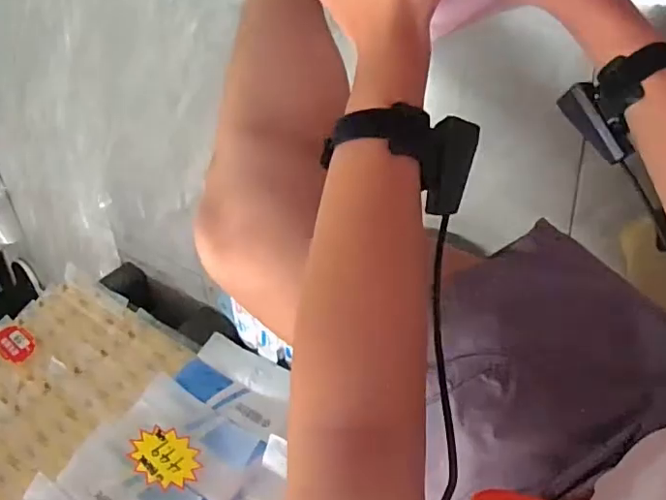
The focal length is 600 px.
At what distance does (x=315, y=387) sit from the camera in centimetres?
32.0

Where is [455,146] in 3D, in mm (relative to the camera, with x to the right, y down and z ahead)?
(85, -72, 406)

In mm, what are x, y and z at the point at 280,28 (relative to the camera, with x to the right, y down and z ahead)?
(-60, -218, 572)

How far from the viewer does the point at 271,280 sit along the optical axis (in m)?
0.46

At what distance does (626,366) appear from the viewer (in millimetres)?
409

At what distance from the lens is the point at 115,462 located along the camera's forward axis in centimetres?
89.2

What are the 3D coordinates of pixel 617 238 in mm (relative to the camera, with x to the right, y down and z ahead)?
(364, -9, 706)

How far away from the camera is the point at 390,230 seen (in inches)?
13.57

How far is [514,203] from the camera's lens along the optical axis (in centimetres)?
76.1

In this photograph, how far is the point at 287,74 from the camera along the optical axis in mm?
535

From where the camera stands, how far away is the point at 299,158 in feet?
1.59

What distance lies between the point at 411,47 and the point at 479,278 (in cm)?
19.8

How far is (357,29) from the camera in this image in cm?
39.5
